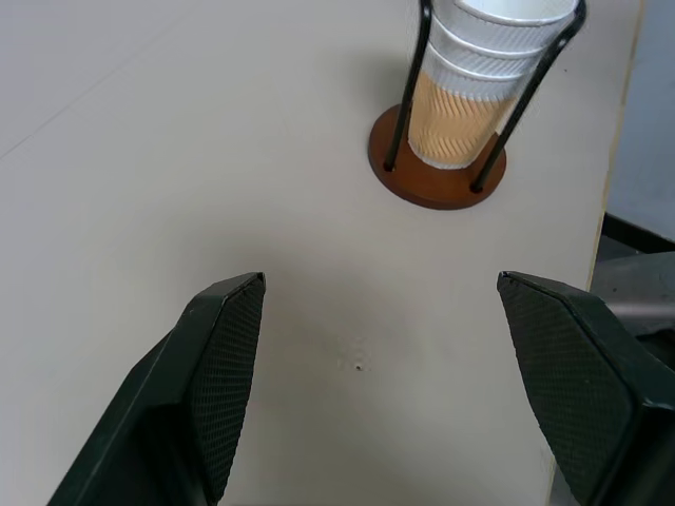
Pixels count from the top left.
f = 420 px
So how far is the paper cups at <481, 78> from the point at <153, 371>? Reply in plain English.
The straight-line distance between the paper cups at <481, 78> and the point at <153, 371> is 223 mm.

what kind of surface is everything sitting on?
a plain off-white tabletop

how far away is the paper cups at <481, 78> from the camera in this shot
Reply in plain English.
The estimated depth of the paper cups at <481, 78> from the camera is 223 mm.

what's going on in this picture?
a gripper with two dark, textured fingers is open over a pale surface, with a stack of cups in a holder with a round brown base and black rods near the top.

